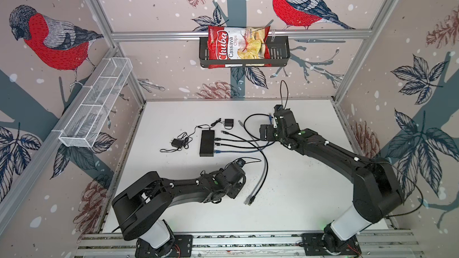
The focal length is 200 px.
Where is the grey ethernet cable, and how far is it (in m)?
(246, 198), 0.857 m
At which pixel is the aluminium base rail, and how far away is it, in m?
(379, 248), 0.743 m
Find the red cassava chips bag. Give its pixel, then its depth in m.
(223, 42), 0.907 m
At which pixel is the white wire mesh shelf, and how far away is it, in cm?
(96, 101), 80.8 cm
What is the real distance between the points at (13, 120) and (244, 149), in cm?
82.6
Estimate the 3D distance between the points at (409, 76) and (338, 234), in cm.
63.0
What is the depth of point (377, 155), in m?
0.947
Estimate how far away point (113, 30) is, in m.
0.951
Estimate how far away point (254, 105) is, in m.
1.278
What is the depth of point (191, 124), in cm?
113.5
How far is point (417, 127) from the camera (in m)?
0.738
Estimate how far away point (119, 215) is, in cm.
44.4
